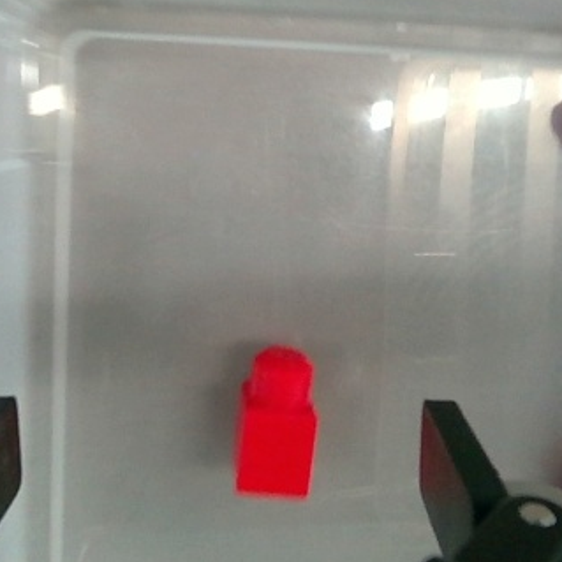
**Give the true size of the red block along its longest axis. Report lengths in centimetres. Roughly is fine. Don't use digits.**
six centimetres

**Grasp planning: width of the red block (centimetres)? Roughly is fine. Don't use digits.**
three centimetres

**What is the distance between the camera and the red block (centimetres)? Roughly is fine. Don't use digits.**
twenty-seven centimetres

